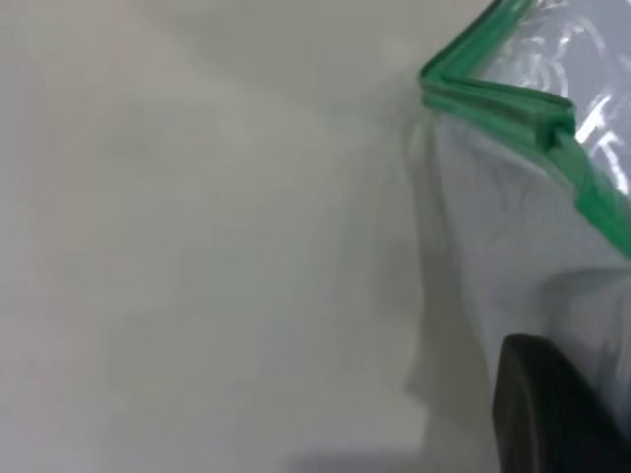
From this vantage point, how far off is pixel column 243, row 98 in metres? Answer: approximately 0.265m
Give me the range from the camera to pixel column 140, row 117. In metres, please. Answer: approximately 0.262m
Can you tell how far pixel column 294, row 27 is from the camera in metres? Answer: approximately 0.277m
please estimate depth for pixel column 109, row 25
In metres, please. Answer: approximately 0.281m
Work out how far pixel column 243, row 98 is from pixel column 294, row 27. In metres, please. Answer: approximately 0.043m
How far from the camera would you say pixel column 7, row 63 is in metres? Answer: approximately 0.273m
From the camera, how far is pixel column 128, row 169 in metres? Answer: approximately 0.255m
Estimate how far from the lens pixel column 220, row 37 is. In metres, please. Answer: approximately 0.276m
